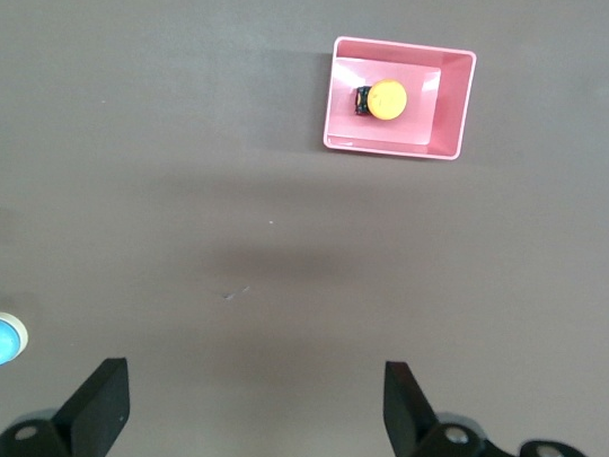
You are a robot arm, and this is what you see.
Which of these is closer to the viewer: the button at x=387, y=98 or point x=174, y=208?
[A] point x=174, y=208
[B] the button at x=387, y=98
[B] the button at x=387, y=98
Say the depth of the box at x=456, y=98.
[A] 25.6 cm
[B] 46.5 cm
[C] 84.6 cm
[B] 46.5 cm
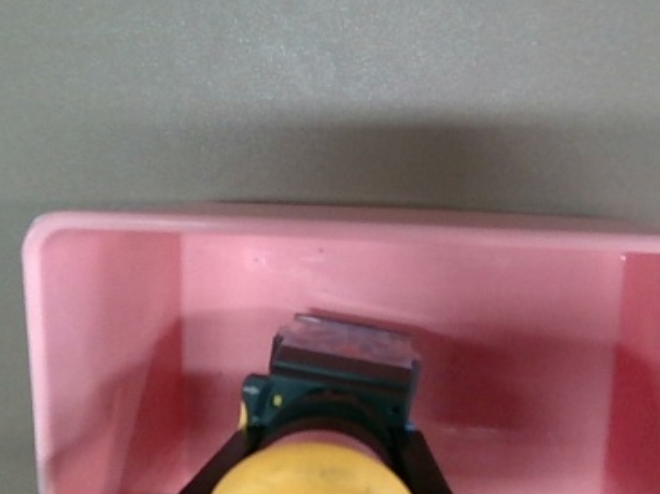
Which of these is closer to the viewer: point x=383, y=228 or point x=31, y=213?
[A] point x=383, y=228
[B] point x=31, y=213
[A] point x=383, y=228
Say the depth of point x=157, y=130.
[A] 20.0 cm
[B] 13.8 cm
[A] 20.0 cm
